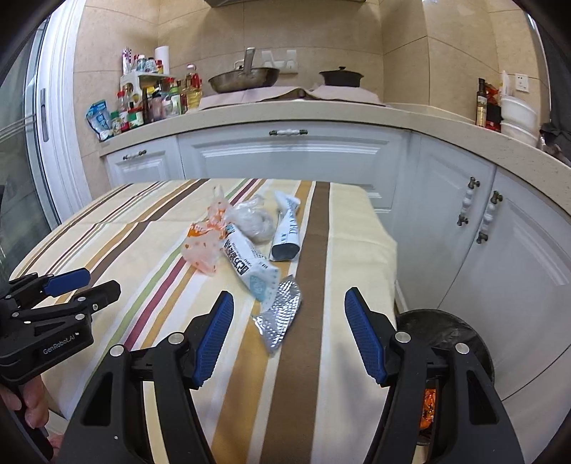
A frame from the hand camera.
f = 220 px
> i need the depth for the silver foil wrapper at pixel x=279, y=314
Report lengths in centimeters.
It's roughly 16.1 cm from the lens.
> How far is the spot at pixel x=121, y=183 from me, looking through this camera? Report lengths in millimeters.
Looks like 705 mm.
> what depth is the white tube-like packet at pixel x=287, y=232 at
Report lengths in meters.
It's about 0.233 m away.
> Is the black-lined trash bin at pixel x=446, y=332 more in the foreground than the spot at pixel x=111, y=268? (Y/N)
N.
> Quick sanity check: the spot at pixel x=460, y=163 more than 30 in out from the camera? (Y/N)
N.
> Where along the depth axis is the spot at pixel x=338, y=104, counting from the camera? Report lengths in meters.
0.552 m.
